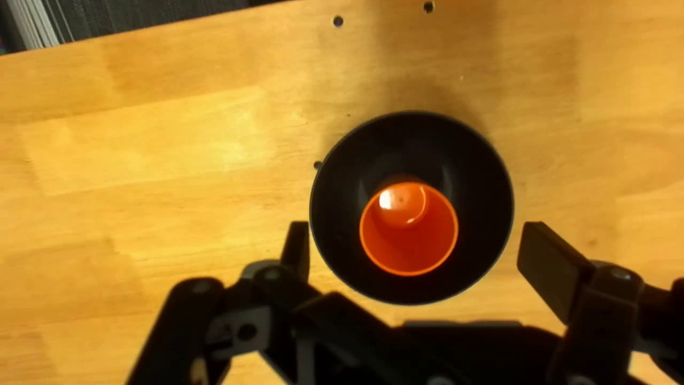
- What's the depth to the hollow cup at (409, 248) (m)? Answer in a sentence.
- The depth of the hollow cup at (409, 248) is 0.366 meters.
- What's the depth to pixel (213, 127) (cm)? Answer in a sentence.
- Pixel (213, 127) appears at a camera distance of 39.2 centimeters.
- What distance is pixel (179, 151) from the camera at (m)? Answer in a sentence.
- Pixel (179, 151) appears at a camera distance of 0.403 meters.
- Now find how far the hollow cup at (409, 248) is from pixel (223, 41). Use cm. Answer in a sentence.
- The real-world distance between pixel (223, 41) and the hollow cup at (409, 248) is approximately 26.0 centimeters.
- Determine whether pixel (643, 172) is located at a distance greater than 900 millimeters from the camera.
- No
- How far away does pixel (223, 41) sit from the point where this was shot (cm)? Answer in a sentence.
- The distance from the camera to pixel (223, 41) is 36.8 centimeters.
